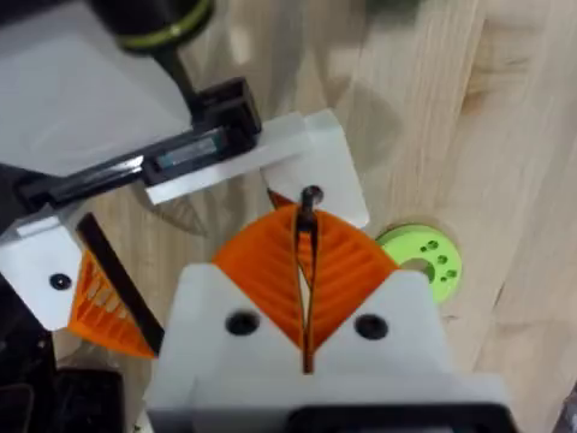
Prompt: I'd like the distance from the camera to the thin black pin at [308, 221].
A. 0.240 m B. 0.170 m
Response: B.

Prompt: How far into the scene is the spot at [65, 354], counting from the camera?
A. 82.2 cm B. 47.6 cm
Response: B.

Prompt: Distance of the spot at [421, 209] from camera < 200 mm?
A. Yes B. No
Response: B.

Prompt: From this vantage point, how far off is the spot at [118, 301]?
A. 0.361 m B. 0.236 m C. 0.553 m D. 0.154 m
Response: B.

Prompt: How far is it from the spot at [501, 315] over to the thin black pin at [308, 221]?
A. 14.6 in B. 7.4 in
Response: A.

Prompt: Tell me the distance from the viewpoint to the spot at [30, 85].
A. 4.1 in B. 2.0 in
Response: A.

